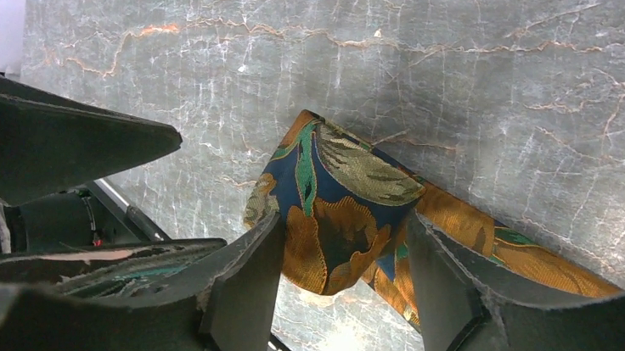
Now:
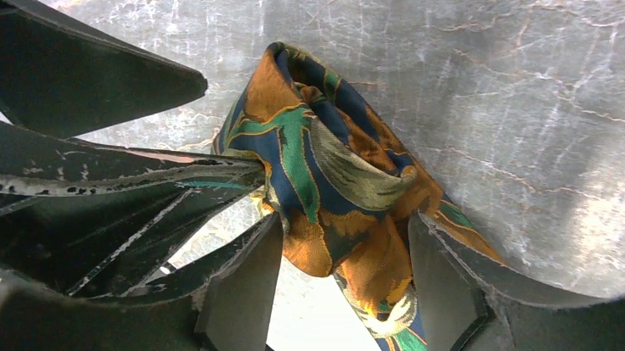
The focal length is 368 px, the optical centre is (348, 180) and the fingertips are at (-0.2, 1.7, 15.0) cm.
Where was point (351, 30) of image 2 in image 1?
[433, 96]
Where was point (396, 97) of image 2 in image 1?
[474, 164]
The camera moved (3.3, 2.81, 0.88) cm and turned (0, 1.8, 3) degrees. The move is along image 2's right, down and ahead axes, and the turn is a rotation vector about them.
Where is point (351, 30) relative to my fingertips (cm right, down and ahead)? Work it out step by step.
In image 1: (433, 96)
Lens distortion: small
With the camera's turn undone = (433, 96) rotated by (0, -1.8, -3) degrees = (416, 93)
Parallax in x = 416 − 351 = 65 px
Pixels from centre = 416 − 348 = 68 px
Depth = (focal length × move right − pixels from centre × move ahead) ÷ parallax = (368 × 3.3 − 68 × 0.88) ÷ 65 = (1214.4 − 59.84) ÷ 65 = 1154.56 ÷ 65 = 17.8 cm
Right of the camera = (x − centre x) × depth ÷ focal length = (351 − 348) × 17.8 ÷ 368 = 0.1 cm
Down from the camera = (y − centre y) × depth ÷ focal length = (30 − 180) × 17.8 ÷ 368 = -7.3 cm
Offset = (right, down, depth) − fingertips = (0.1, -7.3, 17.8) − (-0.2, 1.7, 15.0) = (0.3, -9.0, 2.8) cm
Between the fingers? no
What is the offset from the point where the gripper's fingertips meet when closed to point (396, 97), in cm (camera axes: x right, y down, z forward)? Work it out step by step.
In image 1: (474, 164)
Lens distortion: small
With the camera's turn undone = (474, 164) rotated by (0, -1.8, -3) degrees = (460, 158)
Parallax in x = 460 − 396 = 64 px
Pixels from centre = 460 − 348 = 112 px
Depth = (focal length × move right − pixels from centre × move ahead) ÷ parallax = (368 × 3.3 − 112 × 0.88) ÷ 64 = (1214.4 − 98.56) ÷ 64 = 1115.84 ÷ 64 = 17.4 cm
Right of the camera = (x − centre x) × depth ÷ focal length = (396 − 348) × 17.4 ÷ 368 = 2.3 cm
Down from the camera = (y − centre y) × depth ÷ focal length = (97 − 180) × 17.4 ÷ 368 = -3.9 cm
Offset = (right, down, depth) − fingertips = (2.3, -3.9, 17.4) − (-0.2, 1.7, 15.0) = (2.5, -5.6, 2.4) cm
Between the fingers? no
